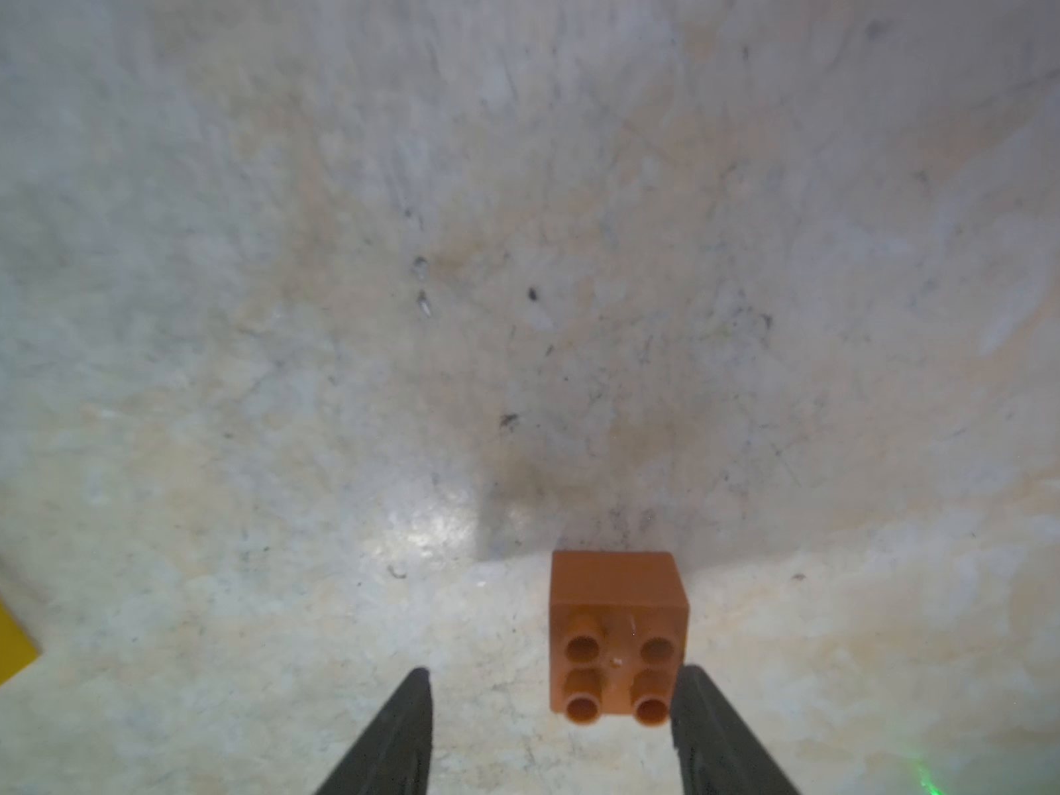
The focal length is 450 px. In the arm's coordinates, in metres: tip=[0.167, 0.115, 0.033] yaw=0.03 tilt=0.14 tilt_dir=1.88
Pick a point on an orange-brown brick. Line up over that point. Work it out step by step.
Orange-brown brick: pixel (618, 597)
Going straight down, the gripper lands at: (563, 673)
Gap right in the picture ≈ 0.011 m
Gap up in the picture ≈ 0.014 m
Picture right, in the arm's axes = (cos(yaw), sin(yaw)) = (cos(0.03), sin(0.03)) = (1.000, 0.030)
Picture up, in the arm's axes = (-sin(yaw), cos(yaw)) = (-0.030, 1.000)
Move = gap right × picture right + gap up × picture up = 0.011 × (1.000, 0.030) + 0.014 × (-0.030, 1.000) = (0.011, 0.014) m
Goal = tip + move = (0.167, 0.115) + (0.011, 0.014) = (0.178, 0.129) m
Length of the move = √(0.011² + 0.014²) = 0.018 m
Lined up to begin with (within 0.02 m)? 0.018 < 0.02, so yes
